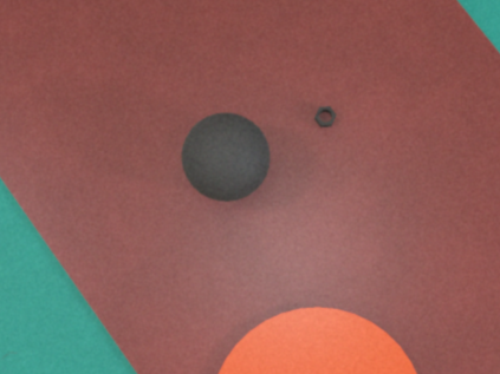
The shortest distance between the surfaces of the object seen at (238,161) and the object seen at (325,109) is 1.2 inches.
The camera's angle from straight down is 11°.
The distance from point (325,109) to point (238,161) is 2.6 inches.
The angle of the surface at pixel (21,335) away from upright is 90°.
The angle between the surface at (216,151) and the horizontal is 10°.
